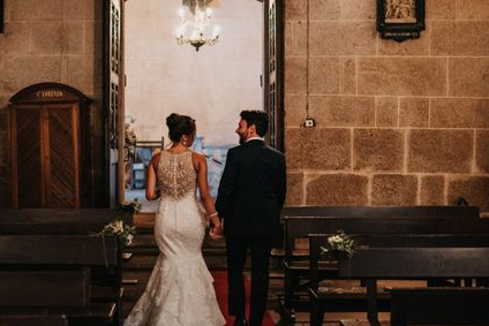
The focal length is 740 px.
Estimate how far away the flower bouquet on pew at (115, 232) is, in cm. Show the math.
Edges: (104, 225), (133, 239)
Actual span ≈ 22.2 cm
Span in the image = √((133 - 104)² + (239 - 225)²) = 32 px
Distance from the camera = focal length × actual span / span in the image = 740 × 22.2 / 32 = 513.4 cm
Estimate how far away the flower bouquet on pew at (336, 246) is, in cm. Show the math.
Edges: (320, 247), (356, 247)
Actual span ≈ 21.1 cm
Span in the image = 356 - 320 = 36 px
Distance from the camera = focal length × actual span / span in the image = 740 × 21.1 / 36 = 433.7 cm
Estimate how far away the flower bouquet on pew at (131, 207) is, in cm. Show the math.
Edges: (117, 210), (142, 205)
Actual span ≈ 19.7 cm
Span in the image = √((142 - 117)² + (210 - 205)²) = 25 px
Distance from the camera = focal length × actual span / span in the image = 740 × 19.7 / 25 = 583.1 cm
